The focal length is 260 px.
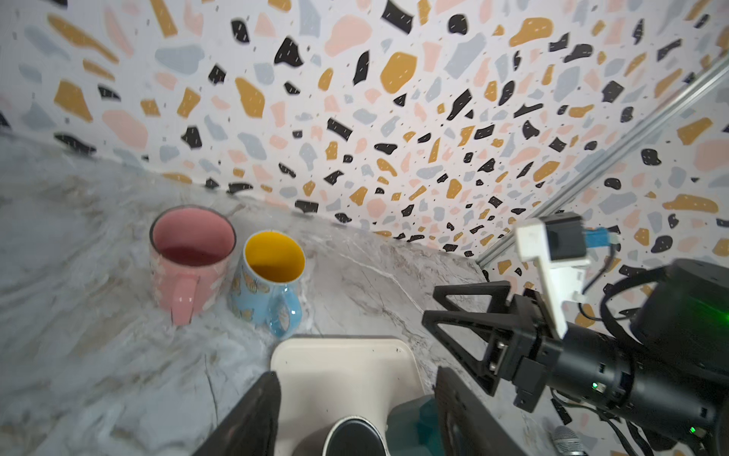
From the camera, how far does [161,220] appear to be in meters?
0.29

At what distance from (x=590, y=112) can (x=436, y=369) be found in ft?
2.10

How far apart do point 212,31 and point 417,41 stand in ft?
1.01

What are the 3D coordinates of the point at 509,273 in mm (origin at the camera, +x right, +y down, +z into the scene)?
(505, 104, 862)

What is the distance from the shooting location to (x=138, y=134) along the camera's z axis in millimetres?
434

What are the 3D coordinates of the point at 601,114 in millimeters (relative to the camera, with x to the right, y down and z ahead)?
(560, -271, 592)

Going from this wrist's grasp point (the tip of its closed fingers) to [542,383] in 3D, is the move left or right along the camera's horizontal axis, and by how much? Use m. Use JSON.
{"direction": "right", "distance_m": 0.142}

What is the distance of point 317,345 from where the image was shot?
418mm

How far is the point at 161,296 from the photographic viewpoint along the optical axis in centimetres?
31.9

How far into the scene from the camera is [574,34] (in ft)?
1.50

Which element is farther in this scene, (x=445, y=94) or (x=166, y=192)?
(x=445, y=94)

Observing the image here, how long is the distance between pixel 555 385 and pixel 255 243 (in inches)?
14.16

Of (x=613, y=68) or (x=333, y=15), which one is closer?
(x=333, y=15)

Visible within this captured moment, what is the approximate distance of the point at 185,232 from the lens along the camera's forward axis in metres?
0.33

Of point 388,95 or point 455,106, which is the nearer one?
point 388,95

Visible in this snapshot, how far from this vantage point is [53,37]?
13.06 inches

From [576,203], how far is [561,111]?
29.8 centimetres

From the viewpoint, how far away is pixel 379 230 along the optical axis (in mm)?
733

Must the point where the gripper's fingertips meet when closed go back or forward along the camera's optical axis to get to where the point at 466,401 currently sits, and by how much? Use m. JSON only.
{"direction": "back", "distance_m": 0.020}

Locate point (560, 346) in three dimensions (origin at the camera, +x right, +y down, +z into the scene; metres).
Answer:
(0.149, 0.074, 0.190)

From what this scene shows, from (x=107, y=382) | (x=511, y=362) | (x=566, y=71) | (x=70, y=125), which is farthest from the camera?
(x=566, y=71)

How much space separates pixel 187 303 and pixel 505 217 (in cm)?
84.1

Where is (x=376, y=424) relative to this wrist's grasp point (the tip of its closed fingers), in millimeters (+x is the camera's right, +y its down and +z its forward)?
(27, 213, 299)

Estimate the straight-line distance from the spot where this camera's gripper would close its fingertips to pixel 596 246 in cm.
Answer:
21.8

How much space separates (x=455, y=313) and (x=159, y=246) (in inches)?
12.89

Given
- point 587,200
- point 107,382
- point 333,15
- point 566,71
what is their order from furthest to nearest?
1. point 587,200
2. point 566,71
3. point 333,15
4. point 107,382

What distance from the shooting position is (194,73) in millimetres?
389
